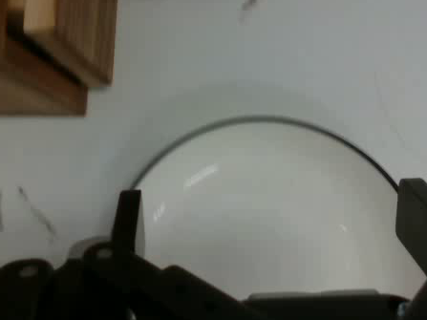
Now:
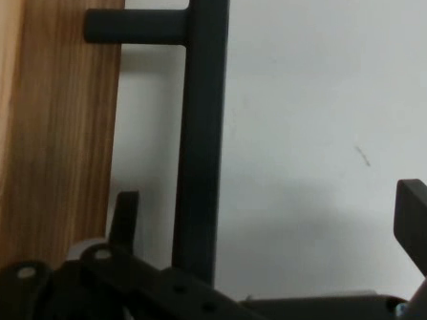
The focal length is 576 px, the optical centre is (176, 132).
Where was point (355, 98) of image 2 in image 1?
out of view
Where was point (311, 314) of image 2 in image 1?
on the gripper
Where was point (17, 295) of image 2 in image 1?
on the gripper
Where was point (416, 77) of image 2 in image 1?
out of view
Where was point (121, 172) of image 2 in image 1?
out of view
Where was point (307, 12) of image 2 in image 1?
out of view
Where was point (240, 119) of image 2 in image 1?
out of view
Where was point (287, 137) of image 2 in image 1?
out of view
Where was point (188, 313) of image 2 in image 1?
on the gripper
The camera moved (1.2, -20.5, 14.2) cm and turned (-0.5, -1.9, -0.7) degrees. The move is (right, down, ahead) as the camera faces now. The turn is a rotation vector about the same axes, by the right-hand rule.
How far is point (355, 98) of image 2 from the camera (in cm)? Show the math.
Match in image 1: out of view, so can't triangulate
Depth ≈ 25.4 cm
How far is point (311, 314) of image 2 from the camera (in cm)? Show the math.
Match in image 1: it moves with the camera, so can't triangulate
Depth ≈ 11.2 cm
